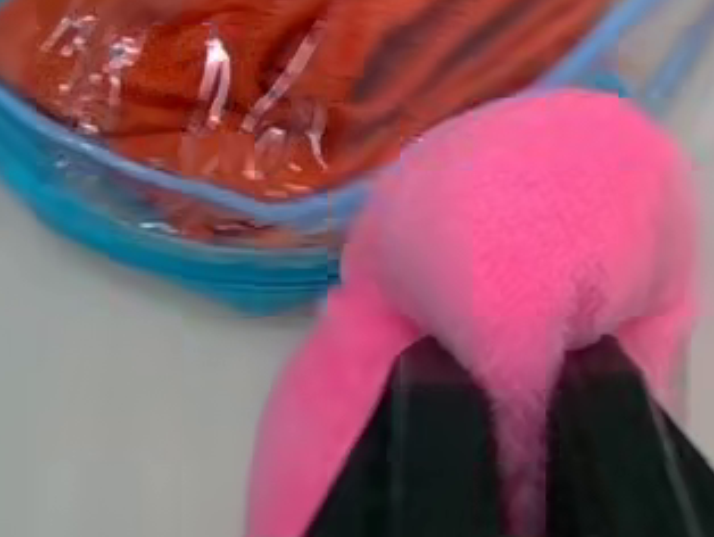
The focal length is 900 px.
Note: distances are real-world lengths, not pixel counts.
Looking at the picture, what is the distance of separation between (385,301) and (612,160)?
0.092 ft

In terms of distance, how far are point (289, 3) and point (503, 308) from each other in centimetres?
16.2

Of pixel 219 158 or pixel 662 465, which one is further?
pixel 219 158

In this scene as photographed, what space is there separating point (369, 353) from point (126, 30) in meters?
0.174

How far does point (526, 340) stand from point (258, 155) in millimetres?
142

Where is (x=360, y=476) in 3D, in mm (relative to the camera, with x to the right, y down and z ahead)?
(0, 16, 67)

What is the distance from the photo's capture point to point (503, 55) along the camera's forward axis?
0.654 feet

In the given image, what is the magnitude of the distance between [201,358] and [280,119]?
0.189ft

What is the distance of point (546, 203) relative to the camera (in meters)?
0.084

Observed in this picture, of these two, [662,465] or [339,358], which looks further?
[339,358]

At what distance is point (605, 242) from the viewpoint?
0.084 m

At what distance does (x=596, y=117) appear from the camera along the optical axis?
96 millimetres

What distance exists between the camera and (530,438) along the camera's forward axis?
0.240ft

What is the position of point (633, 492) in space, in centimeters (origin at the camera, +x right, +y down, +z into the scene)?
(2.0, 1.6, 6.3)

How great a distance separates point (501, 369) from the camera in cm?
7.5

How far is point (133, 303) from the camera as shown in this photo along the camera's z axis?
230 mm

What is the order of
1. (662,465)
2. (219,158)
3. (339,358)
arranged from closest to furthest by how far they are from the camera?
(662,465), (339,358), (219,158)

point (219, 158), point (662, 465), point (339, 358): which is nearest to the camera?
point (662, 465)

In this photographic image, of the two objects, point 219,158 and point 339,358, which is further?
point 219,158

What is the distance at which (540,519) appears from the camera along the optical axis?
0.233 feet

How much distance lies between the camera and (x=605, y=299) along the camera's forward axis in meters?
0.082

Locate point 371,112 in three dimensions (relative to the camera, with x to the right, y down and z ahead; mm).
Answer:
(4, -34, 199)
